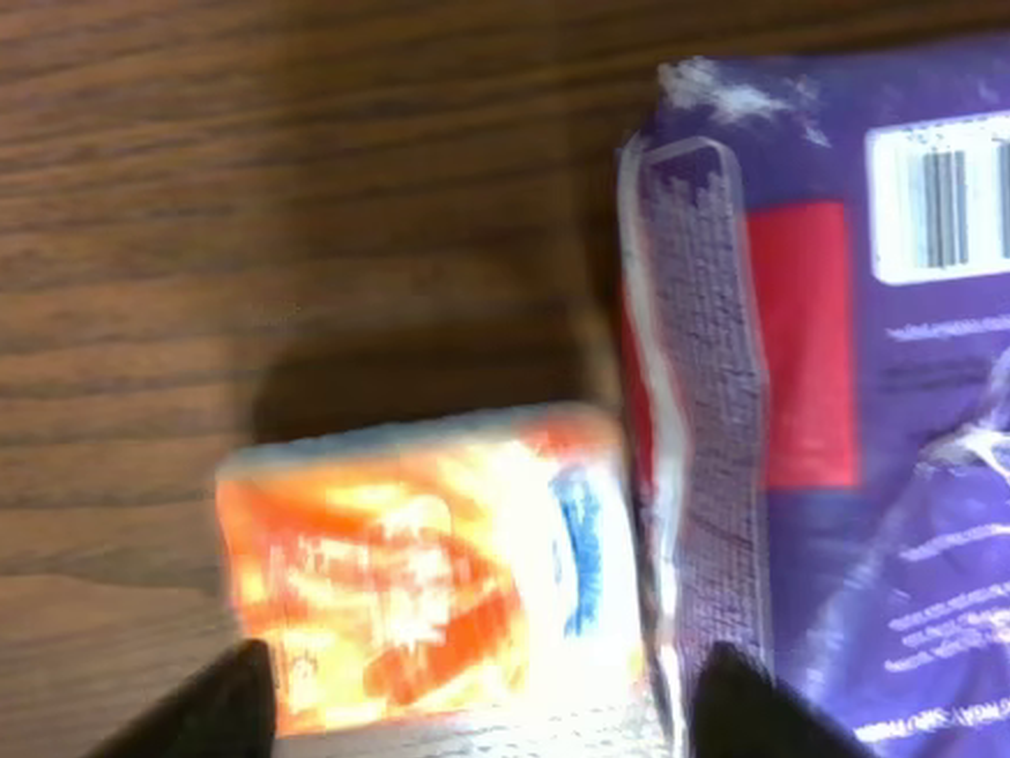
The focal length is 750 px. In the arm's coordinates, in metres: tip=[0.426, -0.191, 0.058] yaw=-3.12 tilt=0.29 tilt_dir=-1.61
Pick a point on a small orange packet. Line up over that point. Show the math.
Small orange packet: at (431, 569)
Going straight down, the gripper lands at: (469, 580)
Gap right in the picture ≈ -0.007 m
Gap up in the picture ≈ 0.002 m
Picture right, in the arm's axes = (cos(yaw), sin(yaw)) = (cos(-3.12), sin(-3.12)) = (-1.000, -0.022)
Picture up, in the arm's axes = (-sin(yaw), cos(yaw)) = (0.022, -1.000)
Move = gap right × picture right + gap up × picture up = -0.007 × (-1.000, -0.022) + 0.002 × (0.022, -1.000) = (0.007, -0.002) m
Target = tip + move = (0.426, -0.191) + (0.007, -0.002) = (0.433, -0.193) m
Distance to move = √(0.007² + (-0.002)²) = 0.007 m
Lined up before the move (within 0.02 m)? 0.007 < 0.02, so yes
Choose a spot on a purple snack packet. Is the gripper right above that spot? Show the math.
Purple snack packet: at (918, 216)
Going straight down, the gripper lands at: (469, 580)
Gap right in the picture ≈ 0.053 m
Gap up in the picture ≈ 0.059 m
Picture right, in the arm's axes = (cos(yaw), sin(yaw)) = (cos(-3.12), sin(-3.12)) = (-1.000, -0.022)
Picture up, in the arm's axes = (-sin(yaw), cos(yaw)) = (0.022, -1.000)
Move = gap right × picture right + gap up × picture up = 0.053 × (-1.000, -0.022) + 0.059 × (0.022, -1.000) = (-0.052, -0.060) m
Target = tip + move = (0.426, -0.191) + (-0.052, -0.060) = (0.374, -0.251) m
Distance to move = √((-0.052)² + (-0.060)²) = 0.079 m
Lined up (within 0.02 m)? 0.079 ≥ 0.02, so no
